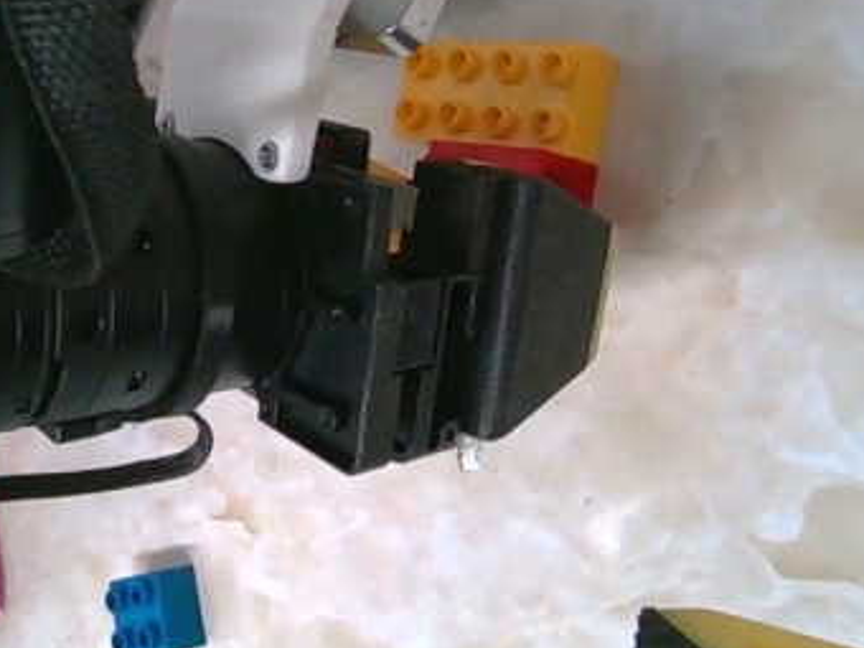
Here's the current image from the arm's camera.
[INFO] the orange lego at (x=501, y=92) span across: 28 mm
[INFO] line length the orange lego at (x=501, y=92) to the blue plastic brick at (x=156, y=611): 233 mm
[INFO] the orange lego at (x=501, y=92) end-to-end length: 64 mm
[INFO] larger camera distance the orange lego at (x=501, y=92) or the blue plastic brick at (x=156, y=611): The blue plastic brick
